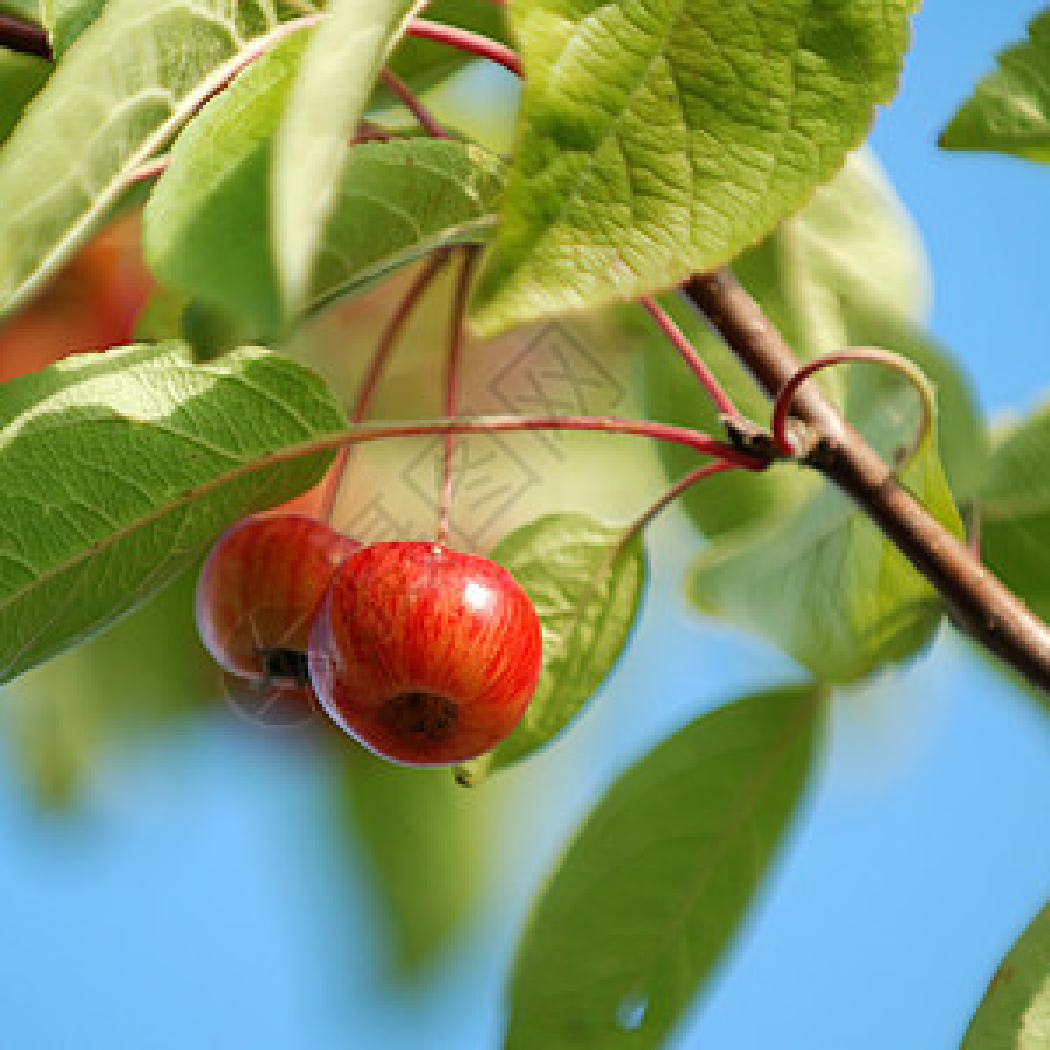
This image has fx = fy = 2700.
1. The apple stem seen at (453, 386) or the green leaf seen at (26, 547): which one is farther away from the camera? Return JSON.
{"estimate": "apple stem"}
